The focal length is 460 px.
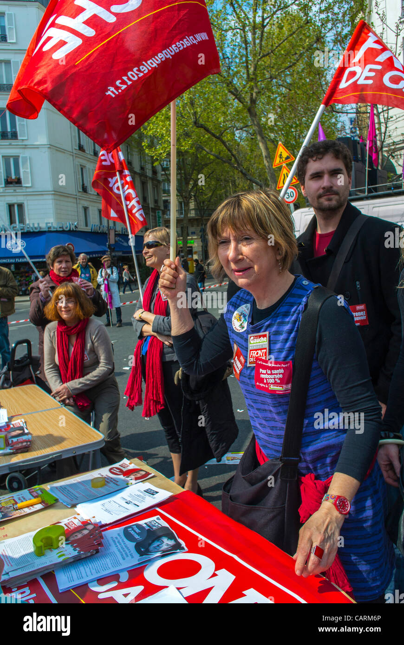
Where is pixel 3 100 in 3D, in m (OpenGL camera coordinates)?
(-12.43, 13.85, -28.80)

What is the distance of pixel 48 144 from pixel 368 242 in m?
30.3

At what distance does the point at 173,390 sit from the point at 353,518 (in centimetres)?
222

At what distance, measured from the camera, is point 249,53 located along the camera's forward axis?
16719mm

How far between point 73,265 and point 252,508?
13.5 ft

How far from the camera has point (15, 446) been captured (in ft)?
8.86

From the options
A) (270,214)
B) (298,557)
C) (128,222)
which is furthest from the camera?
(128,222)

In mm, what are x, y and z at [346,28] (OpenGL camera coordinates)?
(5367, 10968, -17156)

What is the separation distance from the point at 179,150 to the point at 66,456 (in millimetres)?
28749

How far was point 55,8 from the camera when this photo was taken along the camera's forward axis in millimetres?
2105

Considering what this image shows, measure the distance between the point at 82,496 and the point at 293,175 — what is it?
2.28 m

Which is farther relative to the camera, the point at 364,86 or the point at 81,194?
the point at 81,194

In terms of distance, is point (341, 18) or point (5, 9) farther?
point (5, 9)

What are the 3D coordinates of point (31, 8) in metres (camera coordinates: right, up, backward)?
(-10.29, 18.99, -27.86)

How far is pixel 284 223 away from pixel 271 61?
18690mm

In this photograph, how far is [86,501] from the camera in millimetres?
2016

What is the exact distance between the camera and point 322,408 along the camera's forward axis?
149cm

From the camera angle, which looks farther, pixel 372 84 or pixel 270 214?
pixel 372 84

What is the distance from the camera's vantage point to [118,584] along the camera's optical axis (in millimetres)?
1438

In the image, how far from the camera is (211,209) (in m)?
49.2

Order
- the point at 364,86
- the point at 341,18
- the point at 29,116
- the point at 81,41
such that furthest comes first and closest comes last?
the point at 341,18
the point at 364,86
the point at 29,116
the point at 81,41

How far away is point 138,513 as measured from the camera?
1.87 meters

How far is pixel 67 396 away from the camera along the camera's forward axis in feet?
12.4
